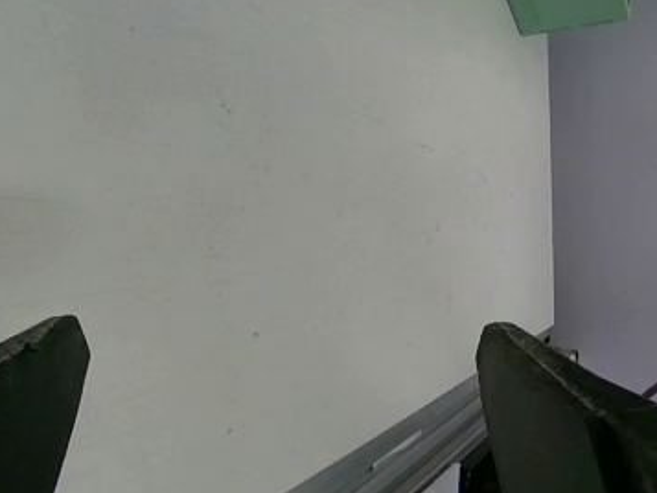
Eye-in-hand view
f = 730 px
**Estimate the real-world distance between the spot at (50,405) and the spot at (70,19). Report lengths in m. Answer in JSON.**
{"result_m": 0.119}

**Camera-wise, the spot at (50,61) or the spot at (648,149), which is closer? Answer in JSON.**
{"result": "spot at (50,61)"}

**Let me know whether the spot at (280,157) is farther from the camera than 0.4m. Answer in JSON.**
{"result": false}

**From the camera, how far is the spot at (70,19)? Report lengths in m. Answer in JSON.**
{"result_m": 0.201}

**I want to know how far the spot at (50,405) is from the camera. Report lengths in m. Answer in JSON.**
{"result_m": 0.130}

